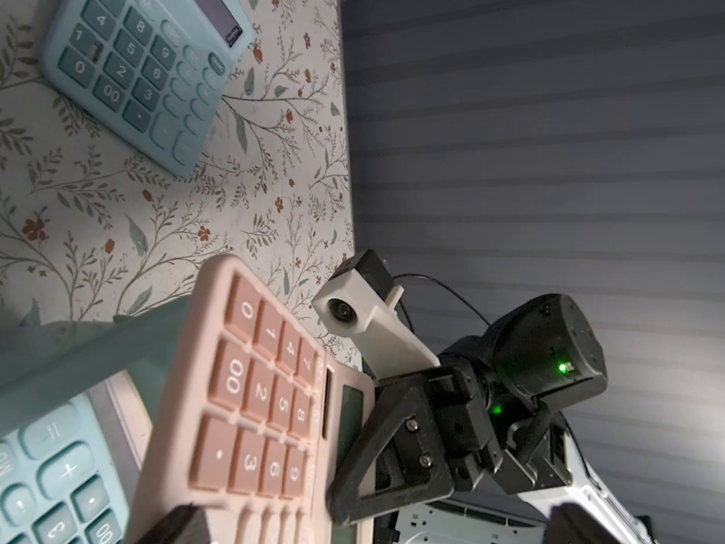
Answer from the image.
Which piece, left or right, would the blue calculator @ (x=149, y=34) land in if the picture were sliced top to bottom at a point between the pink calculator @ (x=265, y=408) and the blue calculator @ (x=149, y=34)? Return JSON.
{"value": "left"}

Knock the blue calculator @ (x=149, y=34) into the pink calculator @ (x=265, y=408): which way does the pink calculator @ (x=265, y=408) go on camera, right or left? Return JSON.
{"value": "right"}

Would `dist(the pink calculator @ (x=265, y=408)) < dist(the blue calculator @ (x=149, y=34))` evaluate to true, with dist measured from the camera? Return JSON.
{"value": "yes"}

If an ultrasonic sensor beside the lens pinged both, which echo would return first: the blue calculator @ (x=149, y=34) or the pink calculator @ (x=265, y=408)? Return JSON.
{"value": "the pink calculator"}

